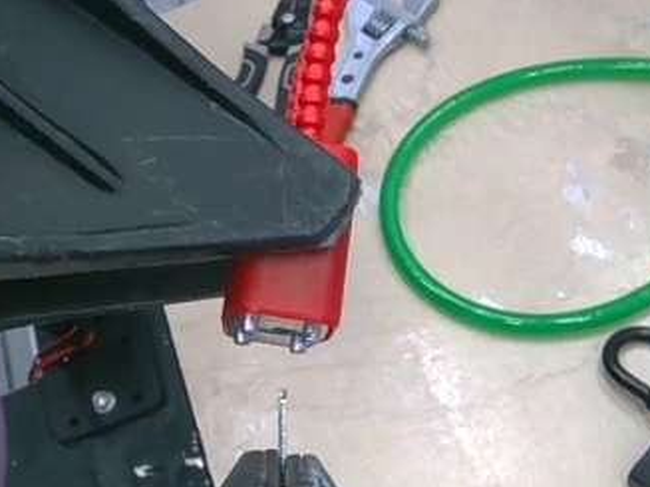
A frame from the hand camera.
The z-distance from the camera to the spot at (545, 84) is 56.8 cm.
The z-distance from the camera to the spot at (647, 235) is 49.8 cm.
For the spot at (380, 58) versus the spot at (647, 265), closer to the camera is the spot at (647, 265).
